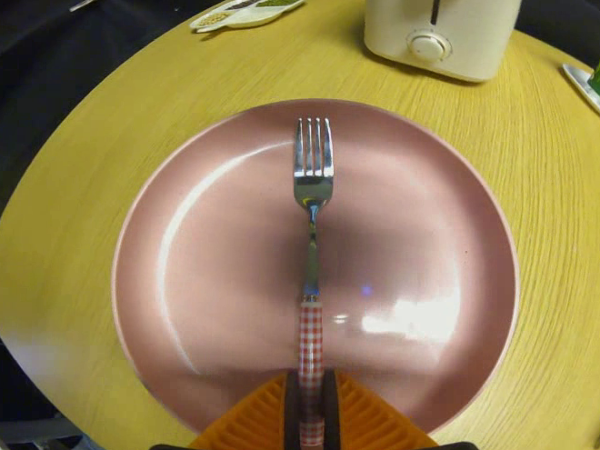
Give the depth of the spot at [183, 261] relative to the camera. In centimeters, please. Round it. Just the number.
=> 17
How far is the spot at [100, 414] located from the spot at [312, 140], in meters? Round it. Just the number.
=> 0.28
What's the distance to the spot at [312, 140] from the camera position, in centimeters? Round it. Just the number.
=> 18
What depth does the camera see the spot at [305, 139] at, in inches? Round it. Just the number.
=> 7
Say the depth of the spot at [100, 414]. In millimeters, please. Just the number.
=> 144
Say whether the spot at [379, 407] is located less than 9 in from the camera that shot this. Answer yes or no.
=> yes
